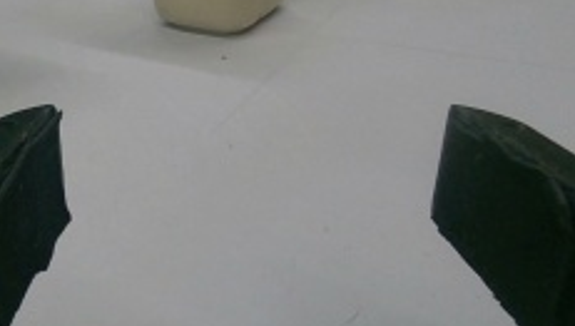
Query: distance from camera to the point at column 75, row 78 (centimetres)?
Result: It's roughly 32.3 cm from the lens.
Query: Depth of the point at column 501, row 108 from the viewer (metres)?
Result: Maybe 0.287 m.
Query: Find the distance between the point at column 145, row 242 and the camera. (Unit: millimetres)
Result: I'd say 209 mm.
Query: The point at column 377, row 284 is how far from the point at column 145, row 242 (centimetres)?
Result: Around 8.7 cm.
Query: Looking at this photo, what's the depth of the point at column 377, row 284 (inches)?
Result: About 7.7 in from the camera.
